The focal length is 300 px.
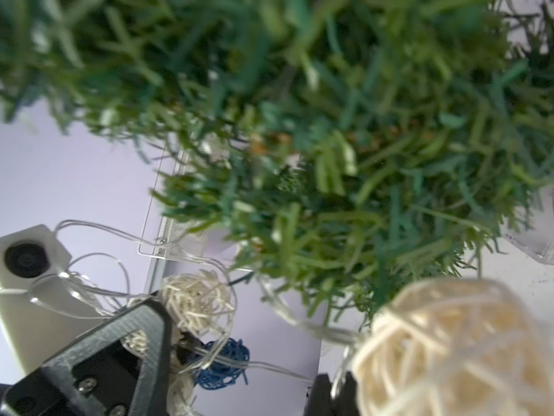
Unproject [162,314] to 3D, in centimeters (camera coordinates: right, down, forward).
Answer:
(-5.5, 5.0, 16.4)

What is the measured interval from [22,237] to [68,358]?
80 mm

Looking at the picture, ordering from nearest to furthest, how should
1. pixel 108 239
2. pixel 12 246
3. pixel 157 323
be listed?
pixel 157 323 < pixel 12 246 < pixel 108 239

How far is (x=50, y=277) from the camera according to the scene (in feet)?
0.716

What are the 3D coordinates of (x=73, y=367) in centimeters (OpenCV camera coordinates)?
(-10.5, 7.9, 18.2)

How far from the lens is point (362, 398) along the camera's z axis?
73 millimetres

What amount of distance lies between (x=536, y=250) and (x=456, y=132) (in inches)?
9.92

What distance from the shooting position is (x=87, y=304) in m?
0.226

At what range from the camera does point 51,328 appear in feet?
0.704

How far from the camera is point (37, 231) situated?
224 mm

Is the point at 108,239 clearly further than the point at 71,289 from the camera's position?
Yes

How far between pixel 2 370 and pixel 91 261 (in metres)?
0.226

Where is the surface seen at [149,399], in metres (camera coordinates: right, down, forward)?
(-0.063, 0.092, 0.170)

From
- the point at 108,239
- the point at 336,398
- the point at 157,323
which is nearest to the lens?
the point at 336,398

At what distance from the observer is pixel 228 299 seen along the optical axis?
0.550ft

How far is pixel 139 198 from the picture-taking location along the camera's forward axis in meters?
0.761

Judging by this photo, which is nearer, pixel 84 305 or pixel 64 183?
pixel 84 305

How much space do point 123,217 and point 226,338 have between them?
25.82 inches

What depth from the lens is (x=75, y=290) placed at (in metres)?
0.224

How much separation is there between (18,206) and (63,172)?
9.9cm

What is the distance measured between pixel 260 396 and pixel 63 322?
63.0 centimetres

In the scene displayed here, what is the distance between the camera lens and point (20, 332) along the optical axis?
0.680ft
